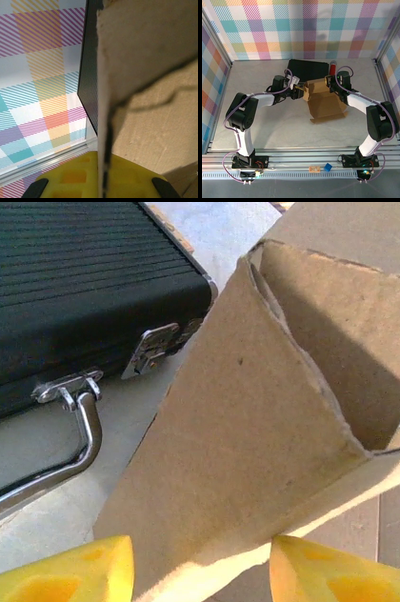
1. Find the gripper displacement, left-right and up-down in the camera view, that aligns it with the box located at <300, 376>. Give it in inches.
right 0.7 and up 2.0
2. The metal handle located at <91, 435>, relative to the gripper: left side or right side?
left
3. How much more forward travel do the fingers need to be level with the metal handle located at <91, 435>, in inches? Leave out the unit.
3.6
